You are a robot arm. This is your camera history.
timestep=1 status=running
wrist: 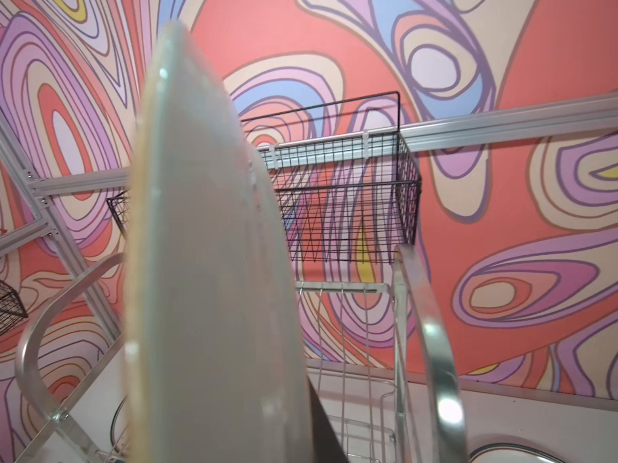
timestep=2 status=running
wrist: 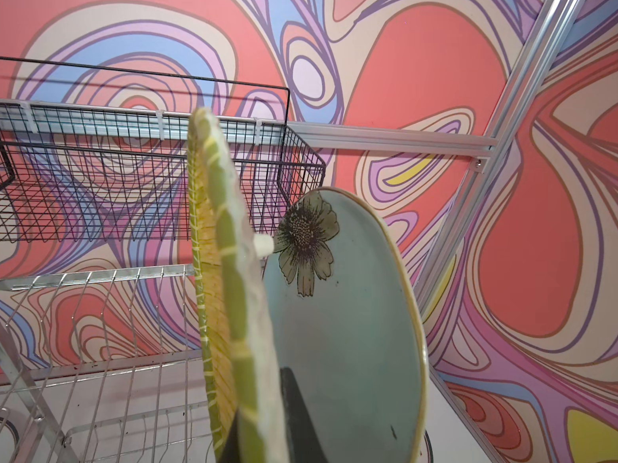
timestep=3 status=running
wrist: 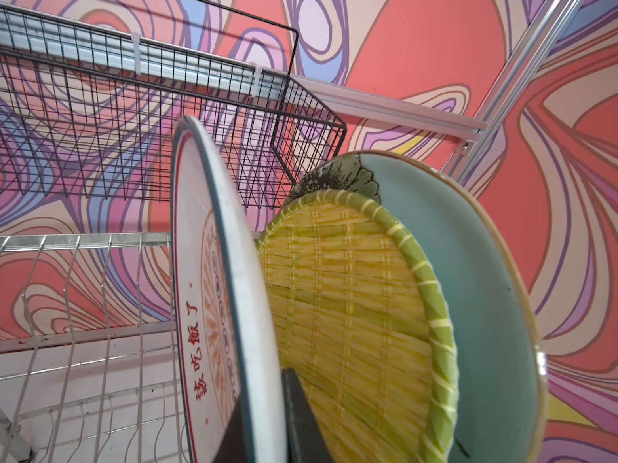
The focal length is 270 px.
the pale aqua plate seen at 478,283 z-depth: 11.6 centimeters
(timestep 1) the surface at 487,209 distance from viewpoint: 43.9 centimeters
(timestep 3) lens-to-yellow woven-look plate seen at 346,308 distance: 16.7 centimeters
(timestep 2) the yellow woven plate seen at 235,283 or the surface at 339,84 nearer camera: the yellow woven plate seen at 235,283
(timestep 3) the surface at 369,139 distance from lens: 49.8 centimeters
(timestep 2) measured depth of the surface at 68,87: 30.5 centimeters
